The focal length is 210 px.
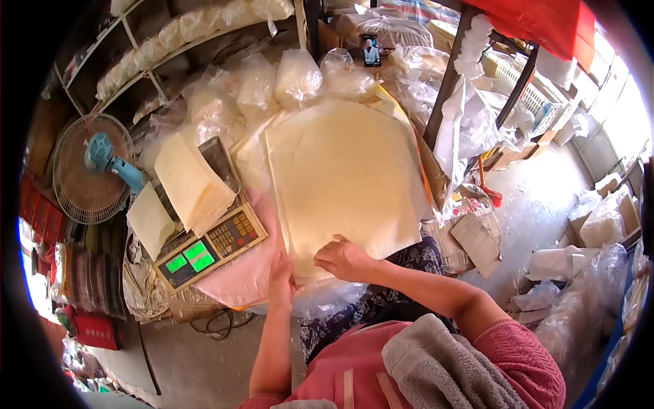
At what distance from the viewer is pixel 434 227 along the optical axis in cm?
91.3

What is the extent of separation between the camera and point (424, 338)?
224 mm

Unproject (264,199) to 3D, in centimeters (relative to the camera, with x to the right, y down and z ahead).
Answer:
(-20.1, -2.4, 54.5)

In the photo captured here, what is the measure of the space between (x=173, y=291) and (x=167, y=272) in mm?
56

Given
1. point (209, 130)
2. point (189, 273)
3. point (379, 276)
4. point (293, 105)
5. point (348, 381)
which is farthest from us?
point (293, 105)

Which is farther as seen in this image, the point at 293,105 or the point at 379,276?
the point at 293,105

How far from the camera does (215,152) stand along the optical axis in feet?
1.59

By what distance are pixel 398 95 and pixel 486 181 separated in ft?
3.87

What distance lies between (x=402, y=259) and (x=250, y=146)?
22.87 inches

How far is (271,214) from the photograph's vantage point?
520mm

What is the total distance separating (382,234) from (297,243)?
7.92 inches

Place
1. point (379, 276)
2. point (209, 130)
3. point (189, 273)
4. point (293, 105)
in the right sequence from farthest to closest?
point (293, 105)
point (209, 130)
point (189, 273)
point (379, 276)

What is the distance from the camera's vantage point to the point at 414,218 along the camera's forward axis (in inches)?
20.43

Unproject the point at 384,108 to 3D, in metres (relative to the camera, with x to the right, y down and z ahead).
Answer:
(0.153, -0.332, 0.637)

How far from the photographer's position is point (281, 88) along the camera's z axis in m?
0.60

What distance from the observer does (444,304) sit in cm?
30.3

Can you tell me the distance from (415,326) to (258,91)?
753 mm

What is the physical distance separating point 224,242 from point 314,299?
0.26 m

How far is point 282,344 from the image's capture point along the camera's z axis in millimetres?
333

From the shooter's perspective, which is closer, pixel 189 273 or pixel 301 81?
pixel 189 273

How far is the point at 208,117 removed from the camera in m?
0.57

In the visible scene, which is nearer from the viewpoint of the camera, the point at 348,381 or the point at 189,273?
the point at 348,381

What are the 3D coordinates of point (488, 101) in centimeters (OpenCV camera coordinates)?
(75.7, -54.0, 75.7)
